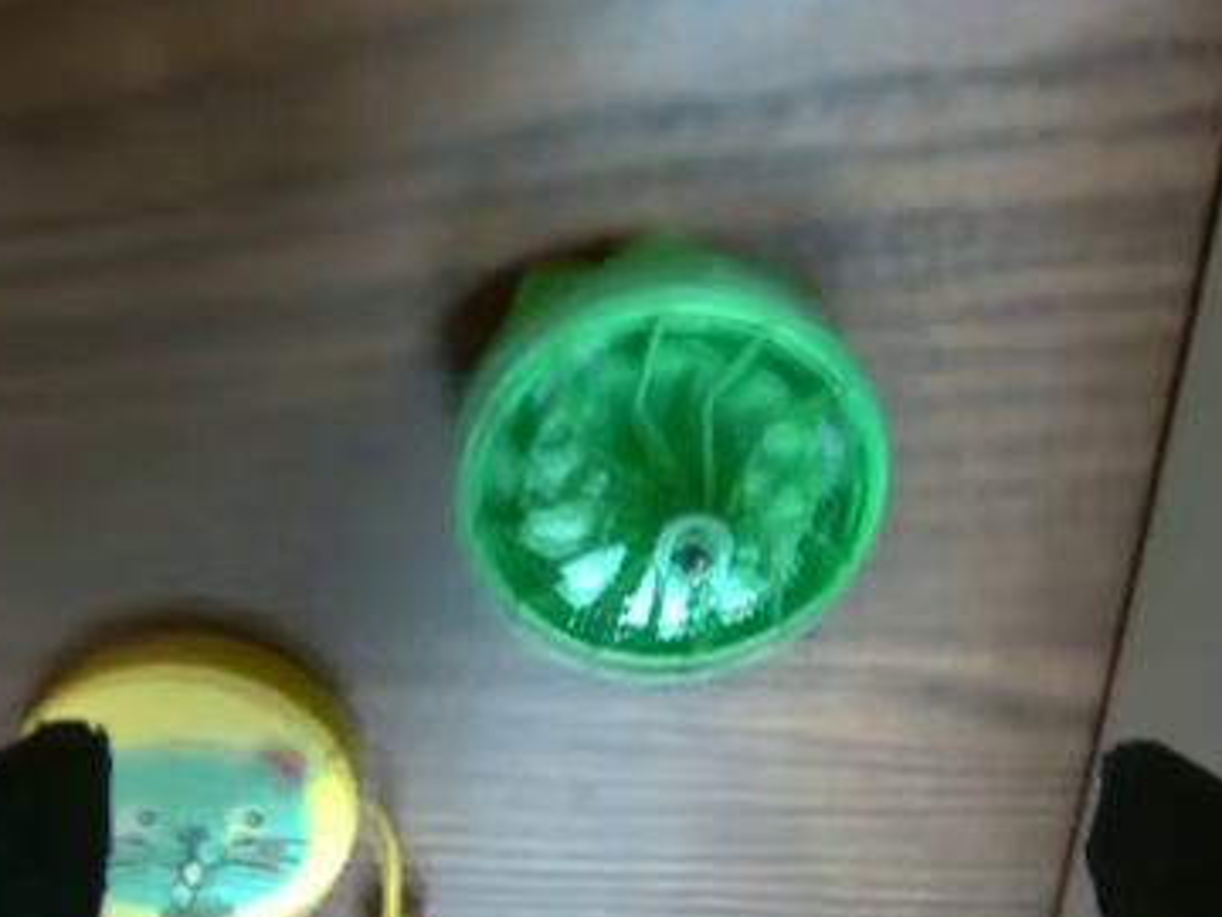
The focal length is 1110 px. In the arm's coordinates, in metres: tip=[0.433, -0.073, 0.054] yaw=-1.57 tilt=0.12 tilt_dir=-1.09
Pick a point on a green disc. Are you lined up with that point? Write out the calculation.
Green disc: at (677, 446)
Spot straight below the gripper: (568, 545)
Gap right in the picture ~ 0.013 m
Gap up in the picture ~ 0.013 m
Picture right, in the arm's axes = (cos(yaw), sin(yaw)) = (cos(-1.57), sin(-1.57)) = (0.001, -1.000)
Picture up, in the arm's axes = (-sin(yaw), cos(yaw)) = (1.000, 0.001)
Move = gap right * picture right + gap up * picture up = 0.013 * (0.001, -1.000) + 0.013 * (1.000, 0.001) = (0.013, -0.013) m
New position = tip + move = (0.433, -0.073) + (0.013, -0.013) = (0.446, -0.086) m
Length of the move = sqrt(0.013**2 + (-0.013)**2) = 0.018 m
Lined up (within 0.02 m)? 0.018 < 0.02, so yes
